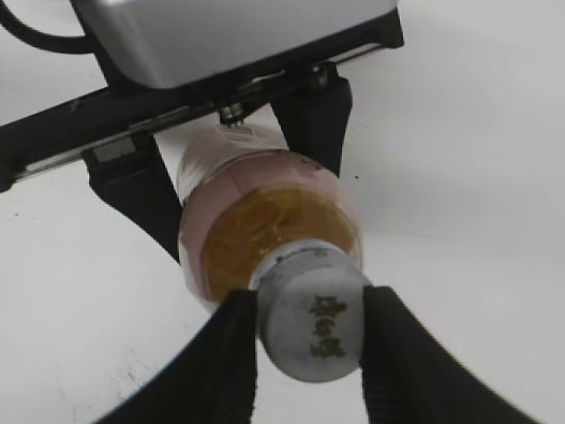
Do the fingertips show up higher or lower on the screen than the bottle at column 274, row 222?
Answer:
lower
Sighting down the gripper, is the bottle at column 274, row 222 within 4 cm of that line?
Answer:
yes
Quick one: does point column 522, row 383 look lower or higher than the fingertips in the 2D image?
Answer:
lower
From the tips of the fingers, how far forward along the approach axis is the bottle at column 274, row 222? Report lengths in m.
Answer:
0.027 m
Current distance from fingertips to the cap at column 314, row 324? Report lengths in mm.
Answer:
12 mm
